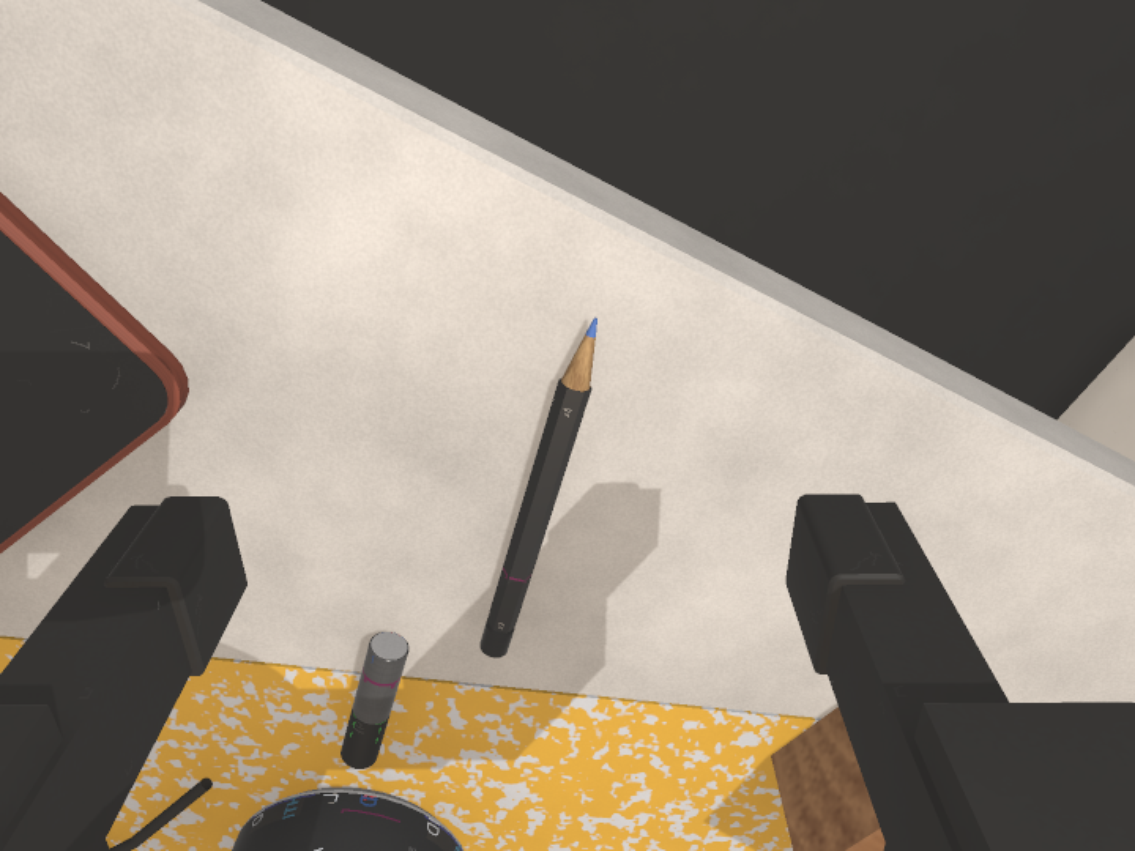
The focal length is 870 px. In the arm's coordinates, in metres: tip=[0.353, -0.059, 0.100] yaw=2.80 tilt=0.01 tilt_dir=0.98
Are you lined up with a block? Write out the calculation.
Block: at (825, 791)
Where the gripper would land: (530, 373)
Error right in the image: about 0.076 m
Error up in the image: about -0.113 m
Image right, in the arm's axes = (cos(yaw), sin(yaw)) = (cos(2.80), sin(2.80)) = (-0.942, 0.335)
Image up, in the arm's axes = (-sin(yaw), cos(yaw)) = (-0.335, -0.942)
Move = error right * image right + error up * image up = 0.076 * (-0.942, 0.335) + (-0.113) * (-0.335, -0.942) = (-0.034, 0.132) m
New position = tip + move = (0.353, -0.059) + (-0.034, 0.132) = (0.319, 0.073) m
Length of the move = sqrt((-0.034)^2 + 0.132^2) = 0.136 m
Lined up (within 0.02 m)? 0.136 >= 0.02, so no
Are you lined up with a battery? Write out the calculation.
Battery: at (374, 698)
Where the gripper would land: (530, 373)
Error right in the image: about -0.043 m
Error up in the image: about -0.090 m
Image right, in the arm's axes = (cos(yaw), sin(yaw)) = (cos(2.80), sin(2.80)) = (-0.942, 0.335)
Image up, in the arm's axes = (-sin(yaw), cos(yaw)) = (-0.335, -0.942)
Move = error right * image right + error up * image up = -0.043 * (-0.942, 0.335) + (-0.090) * (-0.335, -0.942) = (0.071, 0.070) m
New position = tip + move = (0.353, -0.059) + (0.071, 0.070) = (0.424, 0.011) m
Length of the move = sqrt(0.071^2 + 0.070^2) = 0.100 m
Lined up (within 0.02 m)? 0.100 >= 0.02, so no
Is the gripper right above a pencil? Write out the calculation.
Pencil: at (539, 497)
Where the gripper would land: (530, 373)
Error right in the image: about 0.002 m
Error up in the image: about -0.028 m
Image right, in the arm's axes = (cos(yaw), sin(yaw)) = (cos(2.80), sin(2.80)) = (-0.942, 0.335)
Image up, in the arm's axes = (-sin(yaw), cos(yaw)) = (-0.335, -0.942)
Move = error right * image right + error up * image up = 0.002 * (-0.942, 0.335) + (-0.028) * (-0.335, -0.942) = (0.007, 0.027) m
New position = tip + move = (0.353, -0.059) + (0.007, 0.027) = (0.360, -0.032) m
Length of the move = sqrt(0.007^2 + 0.027^2) = 0.028 m
Lined up (within 0.02 m)? 0.028 >= 0.02, so no
